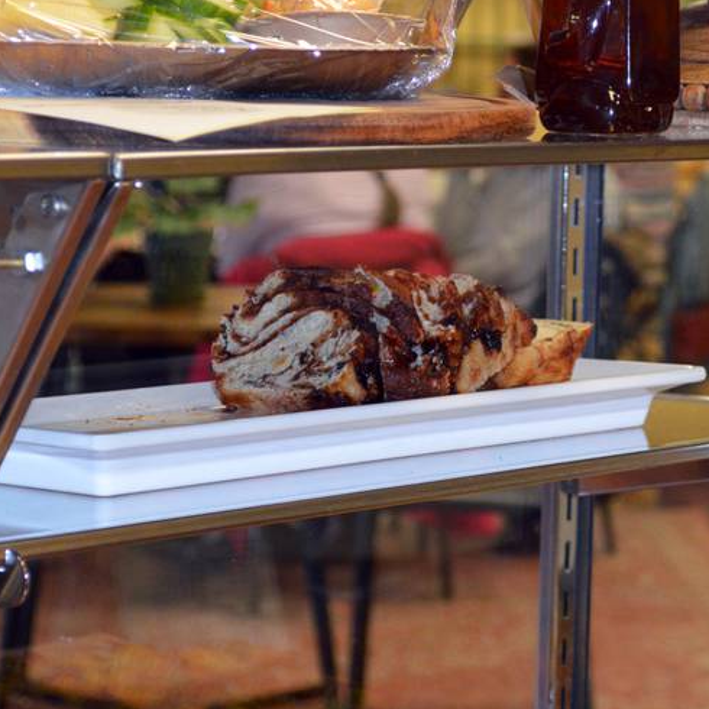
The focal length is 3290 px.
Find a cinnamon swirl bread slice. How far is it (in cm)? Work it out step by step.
Location: (362, 339)
Edges: (211, 353), (533, 321)
Span in the image = √((533 − 211)² + (353 − 321)²) = 324 px
True span ≈ 14.0 cm
Depth = focal length × true span ÷ span in the image = 3290 × 14.0 ÷ 324 = 142.2 cm
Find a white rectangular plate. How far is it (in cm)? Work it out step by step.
Location: (316, 439)
Edges: (3, 465), (702, 376)
Span in the image = √((702 − 3)² + (465 − 376)²) = 705 px
True span ≈ 29.4 cm
Depth = focal length × true span ÷ span in the image = 3290 × 29.4 ÷ 705 = 137.2 cm
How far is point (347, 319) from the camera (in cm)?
142.5
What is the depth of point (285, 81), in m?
1.36
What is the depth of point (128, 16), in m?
1.34
